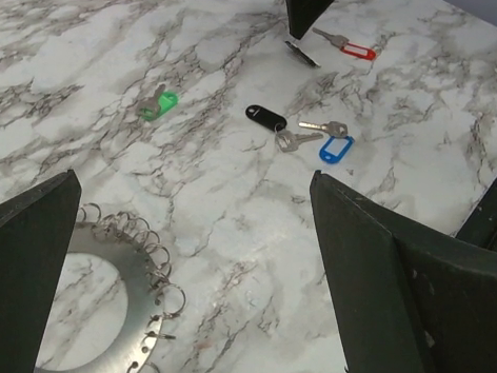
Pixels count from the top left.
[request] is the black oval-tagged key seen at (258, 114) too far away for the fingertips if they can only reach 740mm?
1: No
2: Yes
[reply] 1
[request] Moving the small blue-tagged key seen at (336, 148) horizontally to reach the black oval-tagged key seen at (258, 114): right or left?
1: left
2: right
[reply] 1
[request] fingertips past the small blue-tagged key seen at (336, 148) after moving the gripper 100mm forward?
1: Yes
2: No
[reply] 2
